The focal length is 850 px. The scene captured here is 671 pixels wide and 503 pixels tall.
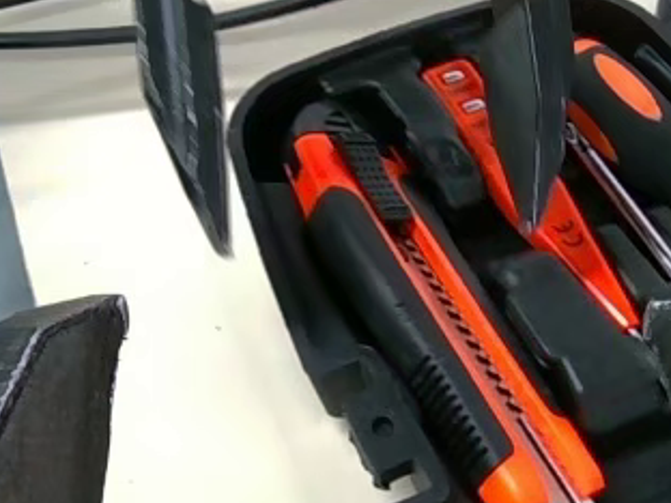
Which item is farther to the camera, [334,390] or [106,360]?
[334,390]

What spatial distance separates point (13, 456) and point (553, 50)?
0.567ft

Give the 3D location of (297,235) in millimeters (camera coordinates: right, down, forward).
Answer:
(-10, -4, 231)

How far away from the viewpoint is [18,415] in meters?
0.07

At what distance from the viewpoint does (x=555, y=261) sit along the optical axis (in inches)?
8.68

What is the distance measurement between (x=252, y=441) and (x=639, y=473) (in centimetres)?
9.4

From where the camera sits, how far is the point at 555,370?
20.2cm

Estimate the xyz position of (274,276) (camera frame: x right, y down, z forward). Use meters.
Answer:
(-0.015, 0.006, 0.216)

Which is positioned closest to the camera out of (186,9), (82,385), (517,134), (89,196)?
(82,385)

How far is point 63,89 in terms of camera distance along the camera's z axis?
306 millimetres

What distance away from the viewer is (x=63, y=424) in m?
0.08

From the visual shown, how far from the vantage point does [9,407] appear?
66 mm

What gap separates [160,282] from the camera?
24.9 centimetres

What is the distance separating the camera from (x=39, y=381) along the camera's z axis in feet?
0.24

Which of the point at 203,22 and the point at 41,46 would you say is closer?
the point at 203,22

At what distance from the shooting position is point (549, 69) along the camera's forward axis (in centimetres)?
20.6

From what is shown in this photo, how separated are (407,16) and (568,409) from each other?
0.17 meters

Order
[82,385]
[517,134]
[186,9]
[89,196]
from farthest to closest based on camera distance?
[89,196] > [517,134] > [186,9] > [82,385]

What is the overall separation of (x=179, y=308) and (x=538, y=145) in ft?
0.35

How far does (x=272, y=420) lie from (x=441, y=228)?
6.8 cm

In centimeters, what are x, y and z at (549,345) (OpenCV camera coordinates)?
(5.2, 2.3, 20.5)

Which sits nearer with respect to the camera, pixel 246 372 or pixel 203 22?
pixel 203 22

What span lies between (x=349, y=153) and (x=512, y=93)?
4.8cm
